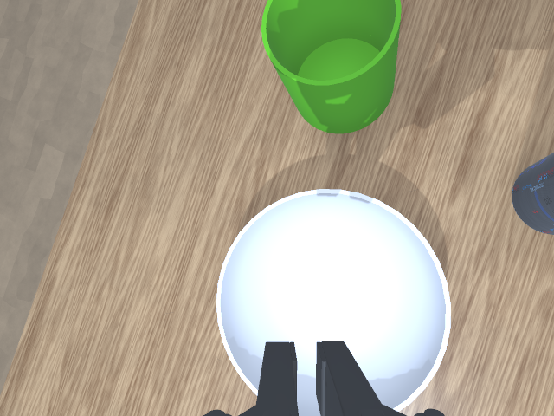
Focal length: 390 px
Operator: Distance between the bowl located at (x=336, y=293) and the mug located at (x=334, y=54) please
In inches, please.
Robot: About 7.7 inches
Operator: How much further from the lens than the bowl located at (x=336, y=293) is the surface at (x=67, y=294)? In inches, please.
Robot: About 2.6 inches
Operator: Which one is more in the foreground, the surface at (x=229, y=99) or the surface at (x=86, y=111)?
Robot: The surface at (x=229, y=99)
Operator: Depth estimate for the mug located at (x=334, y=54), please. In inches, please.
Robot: About 12.8 inches
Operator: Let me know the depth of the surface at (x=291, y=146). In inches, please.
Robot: About 13.0 inches
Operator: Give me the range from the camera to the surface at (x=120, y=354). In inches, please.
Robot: About 13.7 inches
